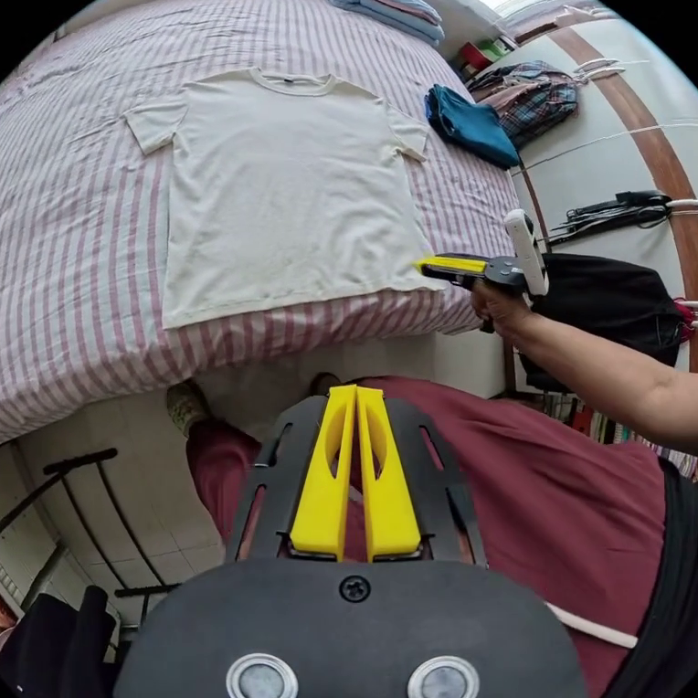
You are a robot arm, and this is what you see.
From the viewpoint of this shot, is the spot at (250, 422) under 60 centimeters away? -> Nope.
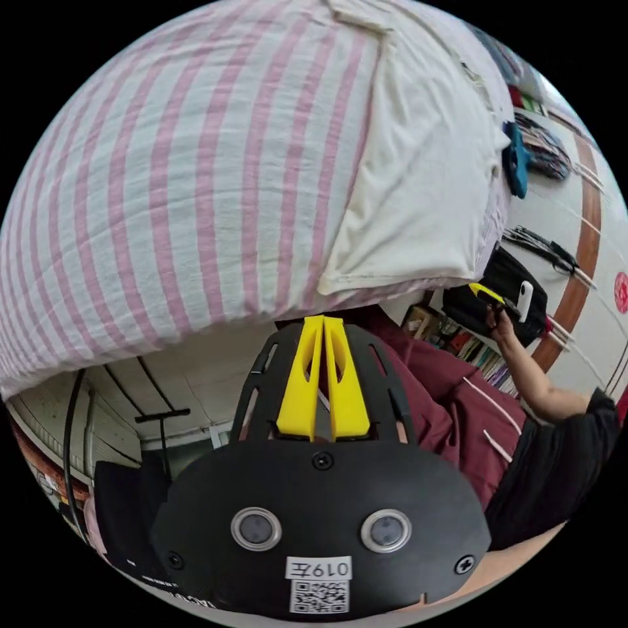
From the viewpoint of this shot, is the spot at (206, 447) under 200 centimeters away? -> Yep.
